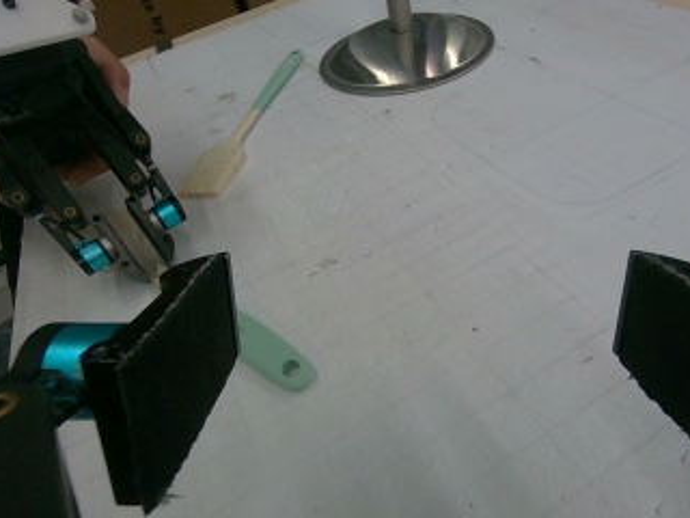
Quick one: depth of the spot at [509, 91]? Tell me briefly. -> The distance between the lens and the spot at [509, 91] is 31.6 cm.
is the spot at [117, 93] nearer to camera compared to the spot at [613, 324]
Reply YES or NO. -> NO.
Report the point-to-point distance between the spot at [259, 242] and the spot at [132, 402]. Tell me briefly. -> Going straight from the spot at [259, 242] to the spot at [132, 402] covers 20.5 cm.
